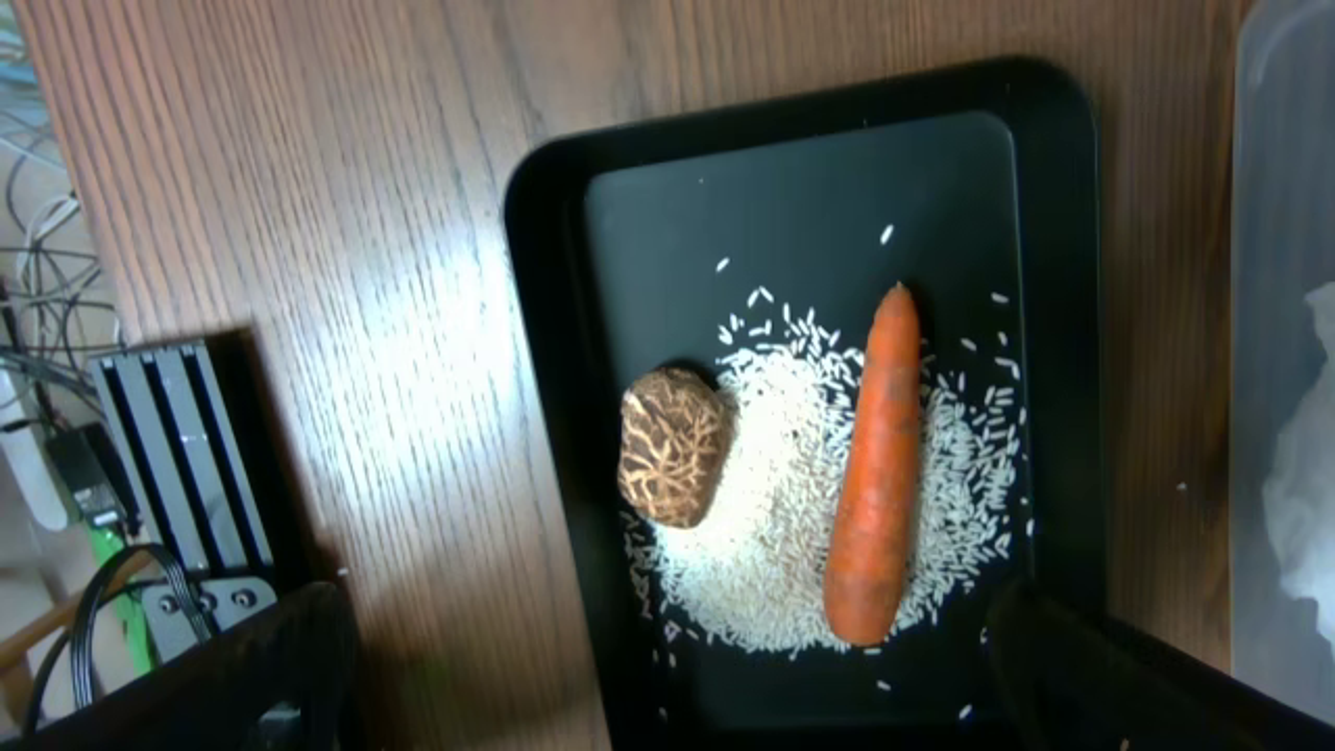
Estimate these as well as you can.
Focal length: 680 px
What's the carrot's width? 0.025 meters
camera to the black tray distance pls 0.237 meters
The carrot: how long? 0.132 meters
